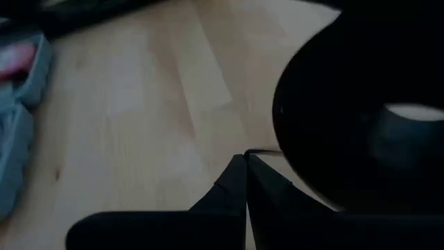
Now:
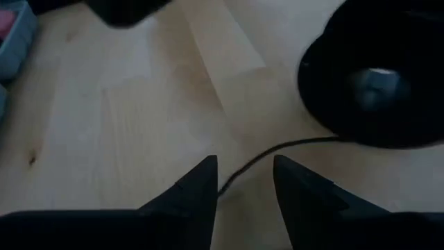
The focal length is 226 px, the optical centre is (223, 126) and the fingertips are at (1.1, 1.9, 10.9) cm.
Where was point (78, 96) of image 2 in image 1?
[88, 123]
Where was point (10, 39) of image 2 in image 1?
[33, 72]
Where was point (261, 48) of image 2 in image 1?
[231, 83]
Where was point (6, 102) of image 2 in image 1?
[34, 127]
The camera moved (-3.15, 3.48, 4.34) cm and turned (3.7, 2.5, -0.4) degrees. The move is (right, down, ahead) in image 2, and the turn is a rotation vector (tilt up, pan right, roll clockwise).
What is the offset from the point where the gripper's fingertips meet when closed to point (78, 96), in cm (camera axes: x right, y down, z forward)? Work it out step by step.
In image 1: (88, 123)
Lens distortion: small
Without the rotation = (88, 123) rotated by (-3.7, -2.5, 0.4) degrees = (74, 137)
Shift in y = 137 - 96 = 41 px
Pixels from centre = 137 - 126 = 11 px
Depth = (focal length * move down - pixels from centre * move ahead) / shift = (226 * 3.48 - 11 * 4.34) / 41 = (786.48 - 47.74) / 41 = 738.74 / 41 = 18.0 cm
Right of the camera = (x - centre x) * depth / focal length = (78 - 223) * 18.0 / 226 = -11.5 cm
Down from the camera = (y - centre y) * depth / focal length = (96 - 126) * 18.0 / 226 = -2.4 cm
Offset = (right, down, depth) - fingertips = (-11.5, -2.4, 18.0) - (1.1, 1.9, 10.9) = (-12.6, -4.3, 7.1) cm
Would closing now pinch that exact spot? no
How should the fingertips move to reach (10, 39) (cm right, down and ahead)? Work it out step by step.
In image 1: (33, 72)
Lens distortion: small
Without the rotation = (33, 72) rotated by (-3.7, -2.5, 0.4) degrees = (19, 84)
Shift in y = 84 - 39 = 45 px
Pixels from centre = 84 - 126 = -42 px
Depth = (focal length * move down - pixels from centre * move ahead) / shift = (226 * 3.48 - (-42) * 4.34) / 45 = (786.48 - (-182.28)) / 45 = 968.76 / 45 = 21.5 cm
Right of the camera ≈ -20.5 cm
Down from the camera ≈ -8.4 cm
Offset = (right, down, depth) - fingertips = (-20.5, -8.4, 21.5) - (1.1, 1.9, 10.9) = (-21.6, -10.3, 10.6) cm
Would closing now pinch that exact spot? no
